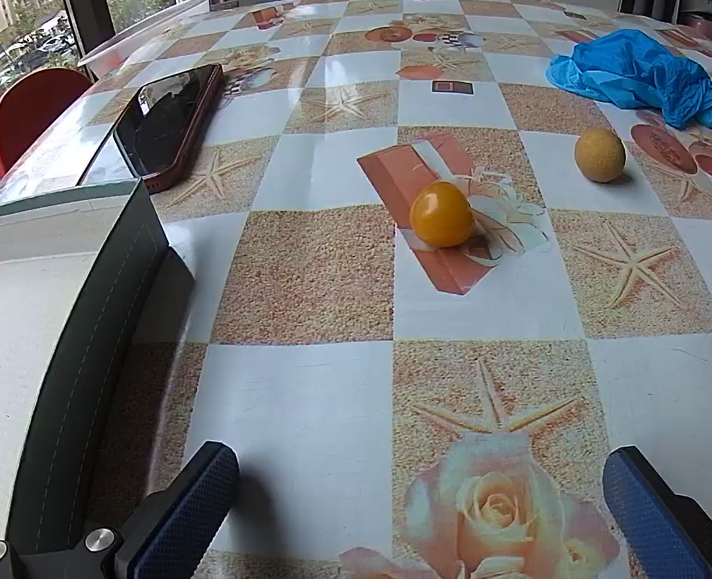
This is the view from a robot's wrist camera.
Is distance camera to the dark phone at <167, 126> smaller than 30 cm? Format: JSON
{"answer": true}
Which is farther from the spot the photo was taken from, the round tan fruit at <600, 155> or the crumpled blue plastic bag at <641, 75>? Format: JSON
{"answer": "crumpled blue plastic bag"}
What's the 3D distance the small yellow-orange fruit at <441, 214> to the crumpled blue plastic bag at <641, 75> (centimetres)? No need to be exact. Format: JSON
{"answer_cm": 20}
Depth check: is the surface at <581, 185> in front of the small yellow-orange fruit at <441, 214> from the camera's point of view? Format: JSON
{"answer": false}
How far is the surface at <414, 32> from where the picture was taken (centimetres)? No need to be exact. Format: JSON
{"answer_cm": 34}
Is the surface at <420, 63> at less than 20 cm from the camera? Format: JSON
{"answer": false}
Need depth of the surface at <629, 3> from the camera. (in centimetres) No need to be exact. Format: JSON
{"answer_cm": 101}
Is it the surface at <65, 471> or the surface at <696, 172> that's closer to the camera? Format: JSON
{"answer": "surface at <65, 471>"}
